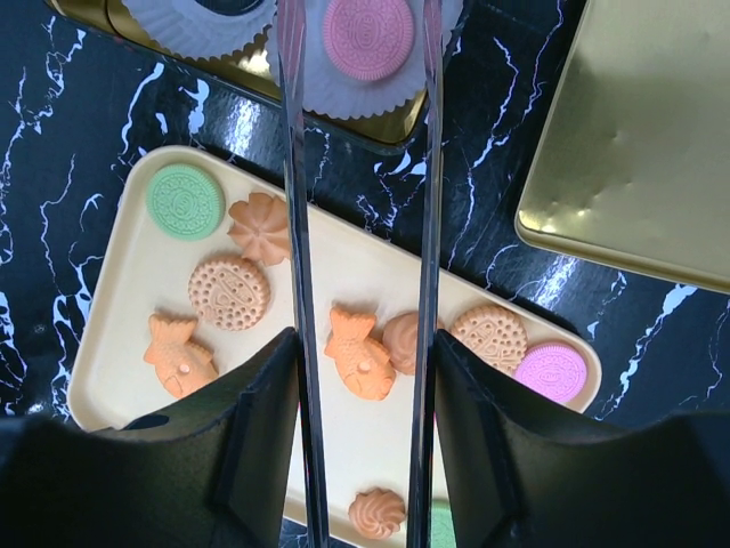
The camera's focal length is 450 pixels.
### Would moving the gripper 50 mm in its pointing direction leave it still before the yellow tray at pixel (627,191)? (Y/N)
Y

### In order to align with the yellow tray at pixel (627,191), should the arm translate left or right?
right

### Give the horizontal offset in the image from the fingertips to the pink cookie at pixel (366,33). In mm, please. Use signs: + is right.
1

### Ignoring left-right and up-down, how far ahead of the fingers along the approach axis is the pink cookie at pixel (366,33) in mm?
150

